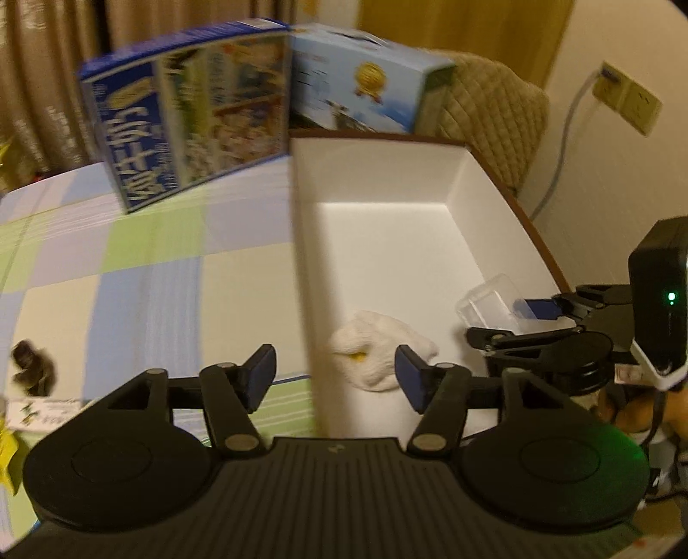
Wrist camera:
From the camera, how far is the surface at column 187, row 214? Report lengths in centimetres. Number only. 41.1
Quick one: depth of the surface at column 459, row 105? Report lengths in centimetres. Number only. 54.2
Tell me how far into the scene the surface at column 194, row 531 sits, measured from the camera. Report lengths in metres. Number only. 0.035
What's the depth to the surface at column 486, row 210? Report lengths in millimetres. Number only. 377
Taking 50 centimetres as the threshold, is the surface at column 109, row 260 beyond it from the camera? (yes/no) No.
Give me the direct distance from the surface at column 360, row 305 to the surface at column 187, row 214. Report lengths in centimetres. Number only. 27.0
